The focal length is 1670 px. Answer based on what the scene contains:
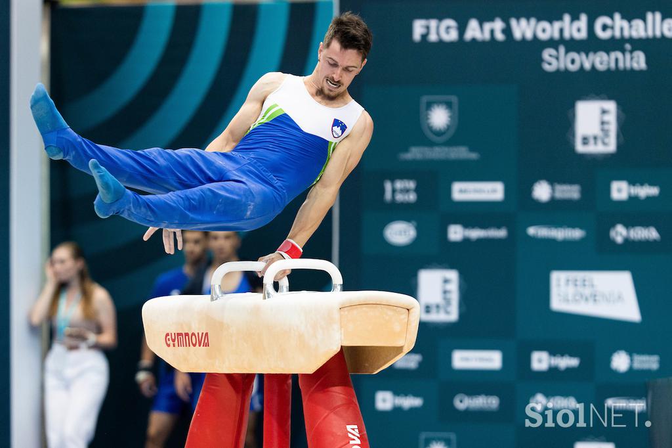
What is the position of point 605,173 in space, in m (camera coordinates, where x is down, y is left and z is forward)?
(-0.37, -1.98, 12.30)

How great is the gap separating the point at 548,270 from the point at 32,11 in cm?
456

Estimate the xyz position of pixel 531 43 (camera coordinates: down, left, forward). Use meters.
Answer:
(-1.34, -1.45, 12.48)

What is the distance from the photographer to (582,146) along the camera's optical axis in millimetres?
12383

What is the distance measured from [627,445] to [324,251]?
2.87 m

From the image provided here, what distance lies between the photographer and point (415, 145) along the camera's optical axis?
41.3 feet

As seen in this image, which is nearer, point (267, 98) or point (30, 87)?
point (267, 98)

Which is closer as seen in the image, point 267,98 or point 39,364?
point 267,98

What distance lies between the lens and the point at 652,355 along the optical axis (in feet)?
39.8

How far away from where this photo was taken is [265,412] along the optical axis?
254 inches

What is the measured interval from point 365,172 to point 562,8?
190 cm

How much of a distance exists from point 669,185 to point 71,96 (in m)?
4.97

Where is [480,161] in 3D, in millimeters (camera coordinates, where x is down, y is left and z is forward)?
(-462, -1079, 12484)

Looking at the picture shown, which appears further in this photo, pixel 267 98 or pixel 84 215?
pixel 84 215

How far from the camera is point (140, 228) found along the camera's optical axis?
13687mm

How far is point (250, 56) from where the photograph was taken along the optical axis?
1345 centimetres

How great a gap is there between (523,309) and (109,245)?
11.8 feet

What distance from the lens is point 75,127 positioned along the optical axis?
13914 mm

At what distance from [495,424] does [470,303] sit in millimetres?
909

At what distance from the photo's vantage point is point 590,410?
1217 centimetres

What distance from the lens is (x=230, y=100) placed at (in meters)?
13.5
